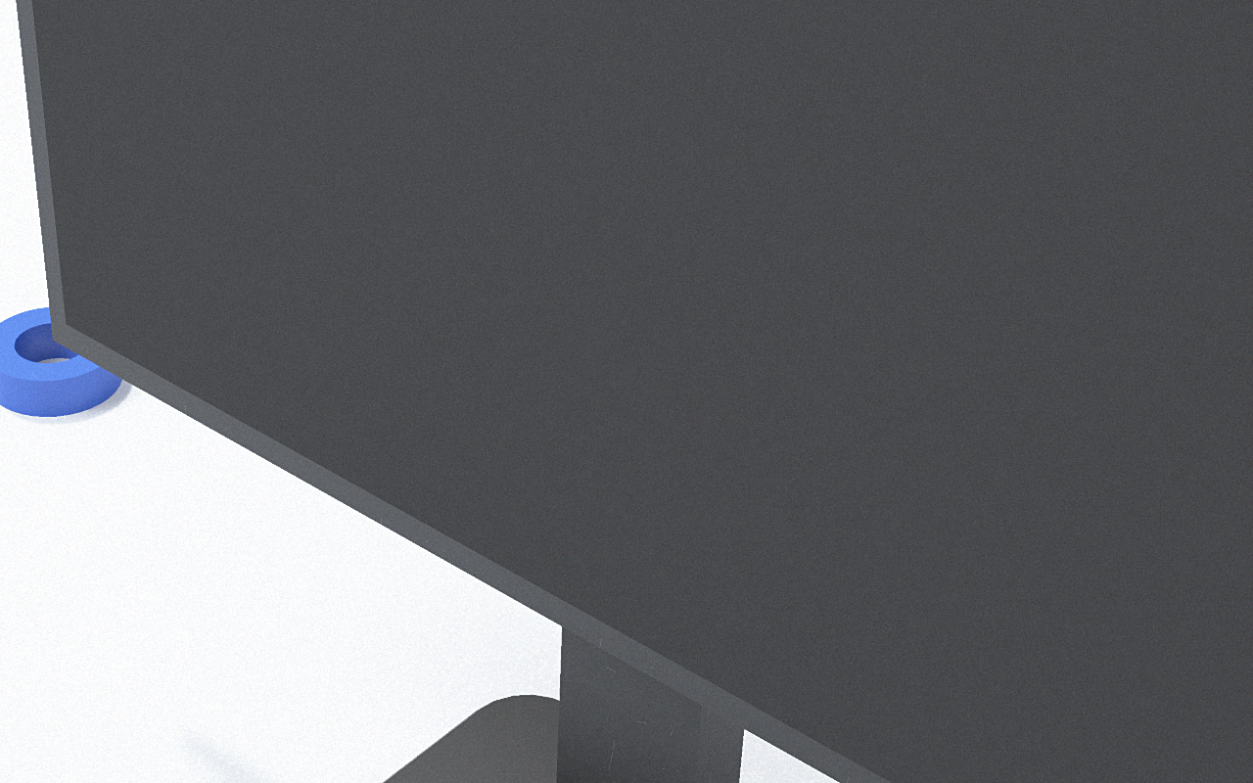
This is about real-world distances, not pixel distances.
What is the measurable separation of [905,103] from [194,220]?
11.35 inches

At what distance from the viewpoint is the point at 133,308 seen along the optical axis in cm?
83.2

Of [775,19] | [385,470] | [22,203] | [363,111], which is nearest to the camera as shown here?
[775,19]

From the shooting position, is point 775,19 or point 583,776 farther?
point 583,776

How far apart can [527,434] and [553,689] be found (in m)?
0.238

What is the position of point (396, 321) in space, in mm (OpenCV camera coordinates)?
(-69, -21, 744)

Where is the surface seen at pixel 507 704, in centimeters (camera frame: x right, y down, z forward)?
(-4.4, 11.6, 92.0)

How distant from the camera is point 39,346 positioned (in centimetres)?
110.4

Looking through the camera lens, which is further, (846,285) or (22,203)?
(22,203)

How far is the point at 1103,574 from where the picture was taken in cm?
60.8

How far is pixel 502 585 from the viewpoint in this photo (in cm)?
76.8

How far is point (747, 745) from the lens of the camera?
3.024 feet

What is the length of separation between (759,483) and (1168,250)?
0.157 m

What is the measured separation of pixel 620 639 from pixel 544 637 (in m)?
0.228

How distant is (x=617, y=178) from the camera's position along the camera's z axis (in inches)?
25.87

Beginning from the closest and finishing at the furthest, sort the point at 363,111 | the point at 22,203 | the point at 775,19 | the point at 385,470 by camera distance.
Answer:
the point at 775,19 → the point at 363,111 → the point at 385,470 → the point at 22,203

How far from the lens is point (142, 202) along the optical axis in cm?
80.1

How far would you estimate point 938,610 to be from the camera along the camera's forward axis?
0.651m

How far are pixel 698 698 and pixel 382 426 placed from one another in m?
0.132

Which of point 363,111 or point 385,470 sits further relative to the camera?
point 385,470

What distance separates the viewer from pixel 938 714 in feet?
2.191

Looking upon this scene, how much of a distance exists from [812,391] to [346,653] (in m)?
0.362

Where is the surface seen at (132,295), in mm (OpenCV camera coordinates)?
(-166, -32, 828)
